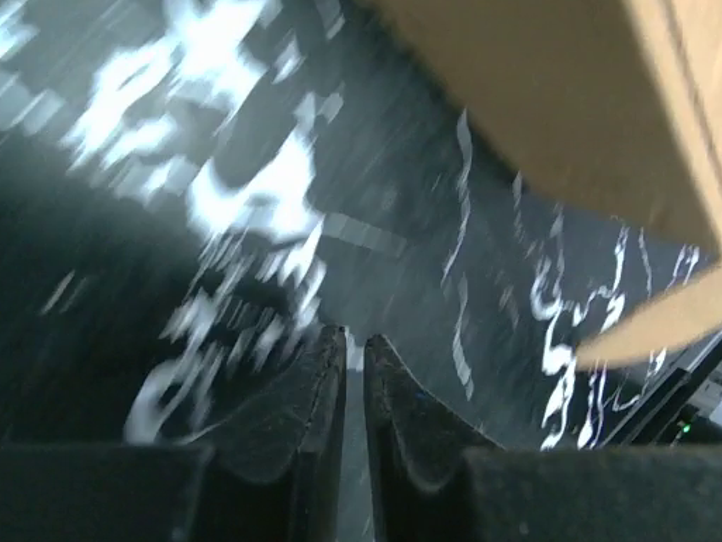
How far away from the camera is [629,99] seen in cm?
10.4

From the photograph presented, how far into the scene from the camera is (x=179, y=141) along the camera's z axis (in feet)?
0.36

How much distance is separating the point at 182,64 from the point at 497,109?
7.4 centimetres

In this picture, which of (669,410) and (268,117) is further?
(669,410)

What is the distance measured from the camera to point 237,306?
13.3 centimetres

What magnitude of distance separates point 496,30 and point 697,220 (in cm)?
6.7

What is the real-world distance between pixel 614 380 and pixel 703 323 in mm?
156

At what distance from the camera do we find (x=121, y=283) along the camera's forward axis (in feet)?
0.37

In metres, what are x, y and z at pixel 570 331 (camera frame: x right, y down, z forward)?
(0.089, 0.026, 0.259)

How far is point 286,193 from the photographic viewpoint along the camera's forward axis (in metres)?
0.13

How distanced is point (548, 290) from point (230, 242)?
143mm

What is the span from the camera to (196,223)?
4.67 inches

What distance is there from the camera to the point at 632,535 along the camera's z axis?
1.28 inches

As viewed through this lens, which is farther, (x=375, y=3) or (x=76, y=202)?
(x=375, y=3)

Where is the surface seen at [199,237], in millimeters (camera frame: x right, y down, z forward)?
(-32, -7, 120)

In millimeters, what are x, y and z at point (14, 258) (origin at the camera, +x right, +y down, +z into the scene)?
(-56, -2, 98)

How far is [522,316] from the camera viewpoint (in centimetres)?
22.4

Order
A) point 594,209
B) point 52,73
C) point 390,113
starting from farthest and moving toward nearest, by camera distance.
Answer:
point 594,209 → point 390,113 → point 52,73

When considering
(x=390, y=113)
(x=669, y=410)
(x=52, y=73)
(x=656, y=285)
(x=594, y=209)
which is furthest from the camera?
(x=669, y=410)

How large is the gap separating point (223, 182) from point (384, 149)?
43 millimetres

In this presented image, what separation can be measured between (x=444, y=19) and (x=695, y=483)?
0.10 m

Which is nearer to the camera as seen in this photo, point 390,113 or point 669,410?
point 390,113

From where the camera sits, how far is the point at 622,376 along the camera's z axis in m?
0.33
